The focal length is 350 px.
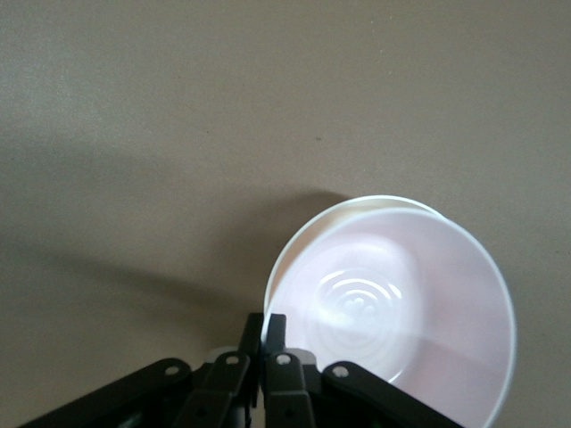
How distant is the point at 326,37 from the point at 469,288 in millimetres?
161

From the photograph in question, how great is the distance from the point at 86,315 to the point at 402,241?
18.0 cm

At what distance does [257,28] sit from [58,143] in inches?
5.08

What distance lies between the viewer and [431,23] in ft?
0.701

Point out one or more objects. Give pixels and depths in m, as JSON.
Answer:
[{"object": "white bowl", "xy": [357, 210], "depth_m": 0.163}]

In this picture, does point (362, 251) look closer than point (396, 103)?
Yes

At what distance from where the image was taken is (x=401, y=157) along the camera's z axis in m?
0.218

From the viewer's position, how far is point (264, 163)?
0.676 feet

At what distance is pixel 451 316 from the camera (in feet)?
0.536

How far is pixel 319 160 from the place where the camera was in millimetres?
211

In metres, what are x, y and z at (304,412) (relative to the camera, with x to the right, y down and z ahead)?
(0.004, 0.050, 0.089)

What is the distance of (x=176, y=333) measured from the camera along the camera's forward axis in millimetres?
206

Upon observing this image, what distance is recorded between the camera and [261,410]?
0.678 feet

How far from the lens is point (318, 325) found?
0.561 feet

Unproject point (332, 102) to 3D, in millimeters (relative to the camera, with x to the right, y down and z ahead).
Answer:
(27, -70, 209)

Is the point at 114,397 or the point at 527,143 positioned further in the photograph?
the point at 527,143

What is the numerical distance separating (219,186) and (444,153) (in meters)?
0.145

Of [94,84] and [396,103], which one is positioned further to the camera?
[396,103]
